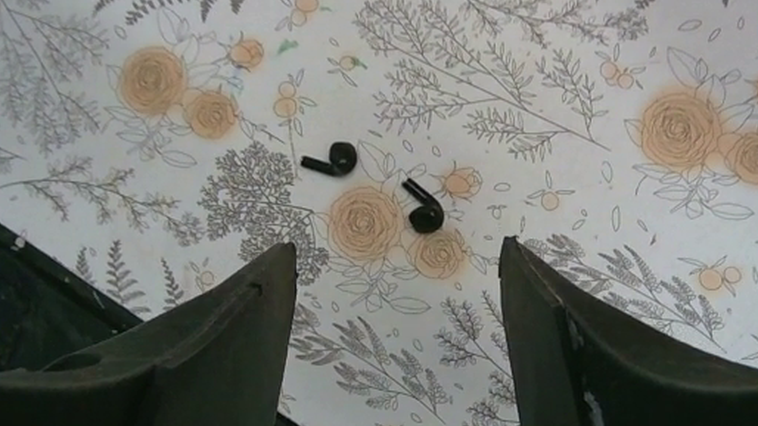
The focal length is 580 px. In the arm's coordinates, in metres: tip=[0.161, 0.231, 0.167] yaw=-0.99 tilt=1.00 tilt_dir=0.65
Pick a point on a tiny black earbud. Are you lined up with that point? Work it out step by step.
Tiny black earbud: pixel (341, 155)
Going straight down, the gripper lands at: (430, 257)
Gap right in the picture ≈ -0.046 m
Gap up in the picture ≈ 0.053 m
Picture right, in the arm's axes = (cos(yaw), sin(yaw)) = (cos(-0.99), sin(-0.99)) = (0.549, -0.836)
Picture up, in the arm's axes = (-sin(yaw), cos(yaw)) = (0.836, 0.549)
Move = gap right × picture right + gap up × picture up = -0.046 × (0.549, -0.836) + 0.053 × (0.836, 0.549) = (0.019, 0.068) m
Target = tip + move = (0.161, 0.231) + (0.019, 0.068) = (0.180, 0.299) m
Distance to move = √(0.019² + 0.068²) = 0.071 m
Lined up (within 0.02 m)? 0.071 ≥ 0.02, so no
